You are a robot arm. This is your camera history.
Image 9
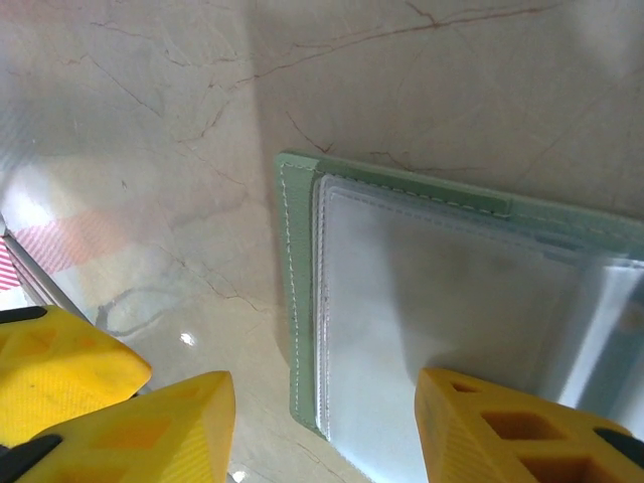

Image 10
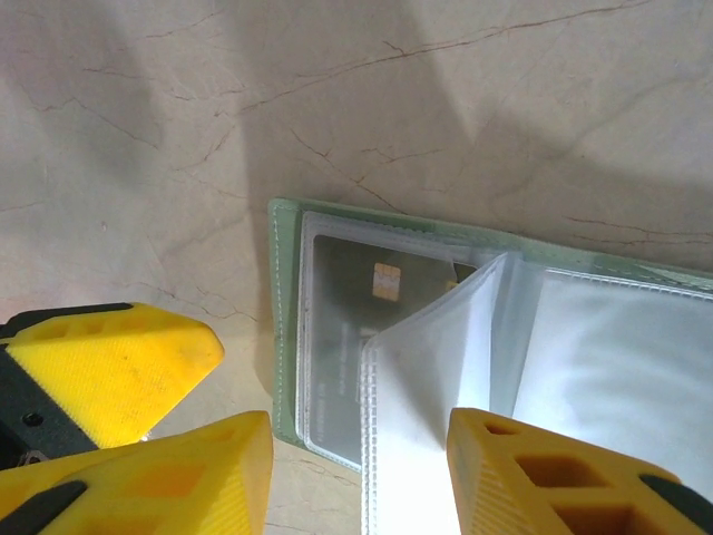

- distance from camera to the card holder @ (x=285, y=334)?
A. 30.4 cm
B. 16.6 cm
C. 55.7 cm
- B. 16.6 cm
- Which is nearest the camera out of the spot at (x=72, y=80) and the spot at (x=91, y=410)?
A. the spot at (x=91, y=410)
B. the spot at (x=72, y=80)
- A. the spot at (x=91, y=410)
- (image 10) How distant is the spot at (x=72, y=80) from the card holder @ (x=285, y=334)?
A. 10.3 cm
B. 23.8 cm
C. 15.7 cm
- C. 15.7 cm
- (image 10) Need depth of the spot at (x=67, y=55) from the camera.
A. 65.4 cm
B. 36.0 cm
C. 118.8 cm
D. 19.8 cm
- D. 19.8 cm
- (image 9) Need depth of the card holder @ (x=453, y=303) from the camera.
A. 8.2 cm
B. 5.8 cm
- A. 8.2 cm
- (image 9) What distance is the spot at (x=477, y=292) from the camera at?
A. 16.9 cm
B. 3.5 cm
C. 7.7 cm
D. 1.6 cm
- C. 7.7 cm
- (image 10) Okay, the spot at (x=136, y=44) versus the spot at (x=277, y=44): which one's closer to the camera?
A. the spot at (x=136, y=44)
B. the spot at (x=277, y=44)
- B. the spot at (x=277, y=44)
